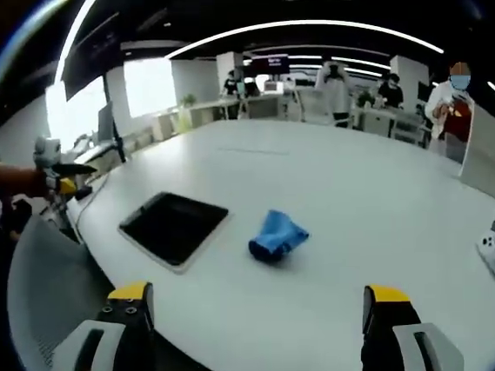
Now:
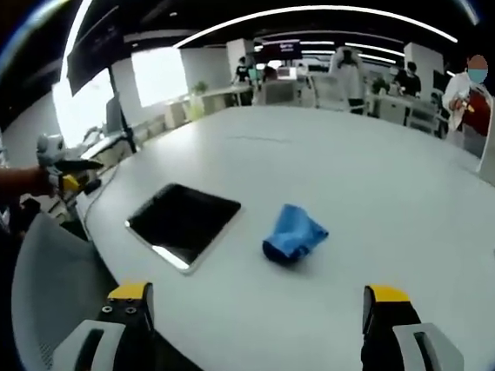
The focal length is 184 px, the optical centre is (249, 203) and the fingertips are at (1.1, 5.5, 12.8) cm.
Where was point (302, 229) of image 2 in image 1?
[285, 230]
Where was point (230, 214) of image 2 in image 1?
[219, 219]
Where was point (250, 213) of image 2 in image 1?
[238, 218]
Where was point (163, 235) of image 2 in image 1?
[155, 238]
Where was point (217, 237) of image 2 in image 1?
[207, 240]
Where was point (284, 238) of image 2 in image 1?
[268, 237]
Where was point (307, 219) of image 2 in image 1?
[290, 223]
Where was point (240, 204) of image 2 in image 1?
[228, 210]
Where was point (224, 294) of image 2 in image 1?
[214, 290]
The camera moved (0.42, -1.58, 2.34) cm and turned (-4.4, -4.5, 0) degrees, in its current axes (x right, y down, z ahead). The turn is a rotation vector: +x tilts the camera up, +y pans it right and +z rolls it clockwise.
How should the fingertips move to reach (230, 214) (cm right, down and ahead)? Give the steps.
In image 1: (219, 219)
Lens distortion: small
Corrected for the turn = (219, 219) rotated by (4.4, 4.5, 0) degrees = (234, 205)
Shift in y = 205 - 214 = -9 px, too small to triangulate
Estimated depth ≈ 31.9 cm
Right of the camera = (x - centre x) × depth / focal length = (230 - 249) × 31.9 / 184 = -3.3 cm
Down from the camera = (y - centre y) × depth / focal length = (214 - 203) × 31.9 / 184 = 1.9 cm
Offset = (right, down, depth) - fingertips = (-3.3, 1.9, 31.9) - (1.1, 5.5, 12.8) = (-4.4, -3.6, 19.1) cm
Between the fingers? no
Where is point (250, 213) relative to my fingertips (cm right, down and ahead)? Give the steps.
In image 1: (238, 218)
Lens distortion: small
Corrected for the turn = (238, 218) rotated by (4.4, 4.5, 0) degrees = (252, 204)
Shift in y = 204 - 213 = -9 px, too small to triangulate
Estimated depth ≈ 32.2 cm
Right of the camera = (x - centre x) × depth / focal length = (250 - 249) × 32.2 / 184 = 0.2 cm
Down from the camera = (y - centre y) × depth / focal length = (213 - 203) × 32.2 / 184 = 1.8 cm
Offset = (right, down, depth) - fingertips = (0.2, 1.8, 32.2) - (1.1, 5.5, 12.8) = (-0.9, -3.7, 19.4) cm
Between the fingers? no
